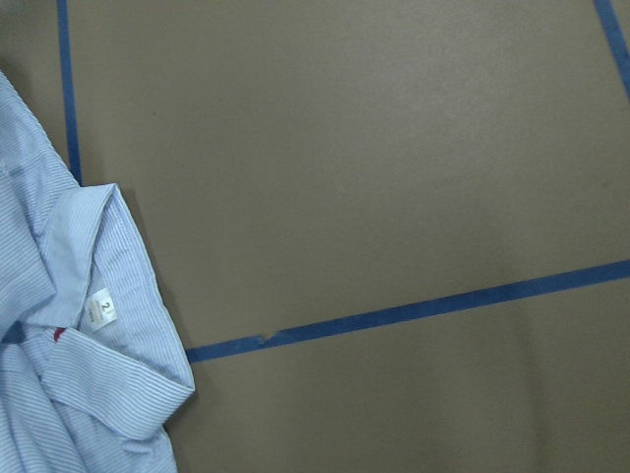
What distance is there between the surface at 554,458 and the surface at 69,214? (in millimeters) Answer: 367
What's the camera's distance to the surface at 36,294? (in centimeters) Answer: 34.0
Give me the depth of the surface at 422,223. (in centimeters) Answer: 29.7
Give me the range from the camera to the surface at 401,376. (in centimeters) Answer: 28.2
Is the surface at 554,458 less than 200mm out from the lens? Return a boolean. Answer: False
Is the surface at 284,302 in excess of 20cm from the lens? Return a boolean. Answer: True
